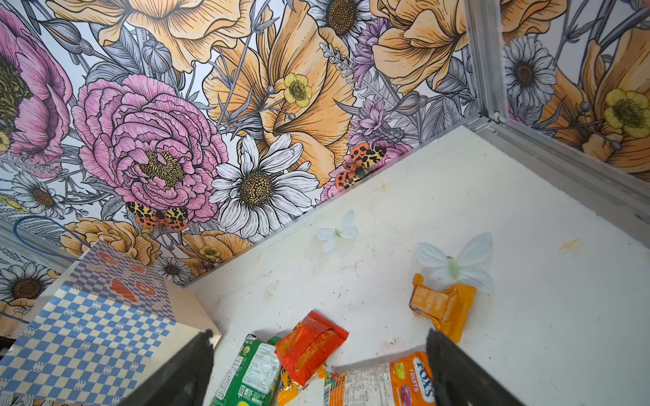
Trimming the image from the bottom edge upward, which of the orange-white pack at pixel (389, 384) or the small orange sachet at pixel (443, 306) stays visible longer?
the small orange sachet
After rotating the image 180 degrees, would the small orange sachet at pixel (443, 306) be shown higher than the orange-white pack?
no
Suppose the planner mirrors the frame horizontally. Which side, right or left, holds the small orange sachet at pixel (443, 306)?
left
